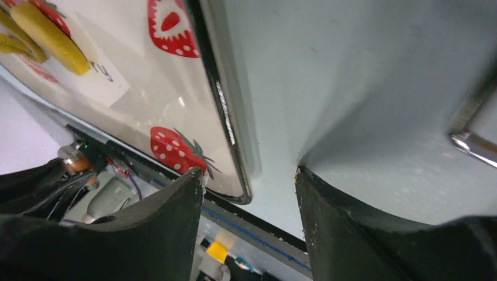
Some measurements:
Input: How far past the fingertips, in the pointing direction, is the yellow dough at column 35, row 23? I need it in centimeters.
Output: 8.2 cm.
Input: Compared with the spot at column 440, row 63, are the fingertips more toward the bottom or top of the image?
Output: Bottom.
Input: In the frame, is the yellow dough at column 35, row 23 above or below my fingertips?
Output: Above.
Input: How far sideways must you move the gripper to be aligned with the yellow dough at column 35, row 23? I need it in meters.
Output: Left 0.141 m.
